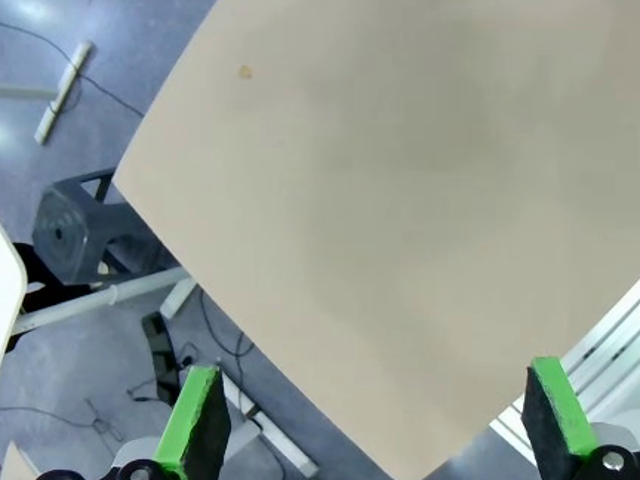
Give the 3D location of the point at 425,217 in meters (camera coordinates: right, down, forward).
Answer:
(0.114, -0.025, 0.571)

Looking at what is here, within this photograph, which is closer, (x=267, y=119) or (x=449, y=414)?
(x=449, y=414)

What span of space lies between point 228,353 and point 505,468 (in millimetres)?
1004

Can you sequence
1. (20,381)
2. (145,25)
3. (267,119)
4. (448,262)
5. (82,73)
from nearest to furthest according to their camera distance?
(448,262), (267,119), (145,25), (82,73), (20,381)

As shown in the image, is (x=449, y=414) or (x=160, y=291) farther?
(x=160, y=291)

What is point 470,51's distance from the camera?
52.6cm

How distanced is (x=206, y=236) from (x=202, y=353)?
1302 millimetres

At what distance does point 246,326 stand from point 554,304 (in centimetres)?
38.2

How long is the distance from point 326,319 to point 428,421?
172mm

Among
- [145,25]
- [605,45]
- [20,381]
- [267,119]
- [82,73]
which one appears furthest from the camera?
[20,381]

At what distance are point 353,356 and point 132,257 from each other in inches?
58.90

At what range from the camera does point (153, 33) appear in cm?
181.2

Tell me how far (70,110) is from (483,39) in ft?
6.516

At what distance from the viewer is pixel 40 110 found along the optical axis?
214.0 cm

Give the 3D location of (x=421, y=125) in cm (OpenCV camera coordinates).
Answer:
(10.7, -12.3, 56.0)

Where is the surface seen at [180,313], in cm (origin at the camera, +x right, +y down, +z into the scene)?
(-51.4, 26.7, 191.8)

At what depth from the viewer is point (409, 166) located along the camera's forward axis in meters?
0.572

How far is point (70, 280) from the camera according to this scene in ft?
5.107

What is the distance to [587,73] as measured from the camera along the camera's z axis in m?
0.478

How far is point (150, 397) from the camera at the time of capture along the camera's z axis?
2051mm

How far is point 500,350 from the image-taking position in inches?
21.80

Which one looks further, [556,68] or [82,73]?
[82,73]

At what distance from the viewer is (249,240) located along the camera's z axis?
67.1 centimetres
